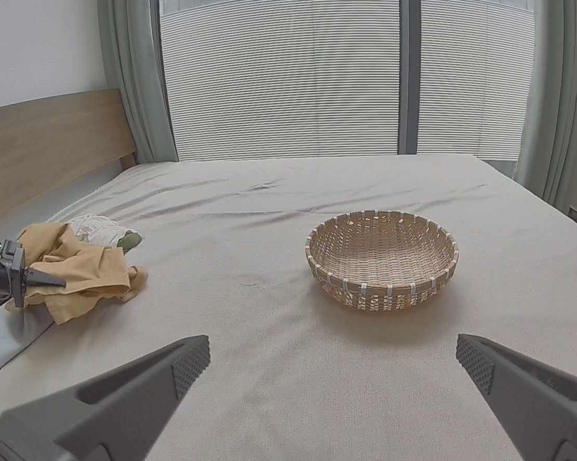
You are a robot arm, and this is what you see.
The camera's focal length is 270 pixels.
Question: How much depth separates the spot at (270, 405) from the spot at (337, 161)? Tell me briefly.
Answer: The spot at (337, 161) sits deeper in the scene than the spot at (270, 405), by 91.4 cm.

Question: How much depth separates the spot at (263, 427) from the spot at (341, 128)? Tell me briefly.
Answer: The spot at (341, 128) sits deeper in the scene than the spot at (263, 427), by 110.2 cm.

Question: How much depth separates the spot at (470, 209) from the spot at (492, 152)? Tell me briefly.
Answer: The spot at (492, 152) sits deeper in the scene than the spot at (470, 209), by 50.3 cm.

